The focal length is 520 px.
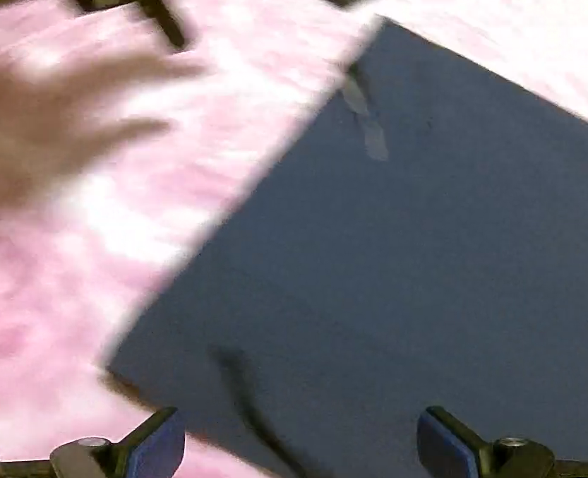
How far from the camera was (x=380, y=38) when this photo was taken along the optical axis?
12.63 inches

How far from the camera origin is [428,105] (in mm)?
287

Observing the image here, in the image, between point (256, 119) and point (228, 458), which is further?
point (256, 119)

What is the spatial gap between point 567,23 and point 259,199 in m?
0.437

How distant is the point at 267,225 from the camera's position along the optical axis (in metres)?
0.219

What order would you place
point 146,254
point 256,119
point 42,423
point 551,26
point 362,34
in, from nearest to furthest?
point 42,423
point 146,254
point 256,119
point 362,34
point 551,26

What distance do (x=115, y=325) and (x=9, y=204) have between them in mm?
78

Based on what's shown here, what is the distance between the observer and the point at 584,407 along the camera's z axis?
0.649ft

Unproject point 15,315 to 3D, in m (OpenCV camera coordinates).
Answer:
(-0.105, 0.027, 0.180)

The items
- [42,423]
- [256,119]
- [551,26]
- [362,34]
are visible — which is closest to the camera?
[42,423]

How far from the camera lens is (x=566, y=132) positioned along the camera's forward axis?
311 mm

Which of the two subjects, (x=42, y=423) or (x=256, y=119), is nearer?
(x=42, y=423)

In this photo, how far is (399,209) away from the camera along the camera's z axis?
237 mm

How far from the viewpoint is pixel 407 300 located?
8.26 inches

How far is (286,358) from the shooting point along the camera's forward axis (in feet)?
0.616

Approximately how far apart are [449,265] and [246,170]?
0.322 feet

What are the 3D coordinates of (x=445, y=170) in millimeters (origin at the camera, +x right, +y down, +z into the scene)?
(76, -35, 258)

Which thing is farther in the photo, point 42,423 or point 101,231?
point 101,231

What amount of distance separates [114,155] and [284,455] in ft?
0.483

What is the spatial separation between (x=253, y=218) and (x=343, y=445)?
9.8 centimetres

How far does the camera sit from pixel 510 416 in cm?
19.0

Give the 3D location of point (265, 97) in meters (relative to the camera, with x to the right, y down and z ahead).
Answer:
(-0.015, -0.073, 0.265)

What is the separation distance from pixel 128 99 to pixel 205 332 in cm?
13.1
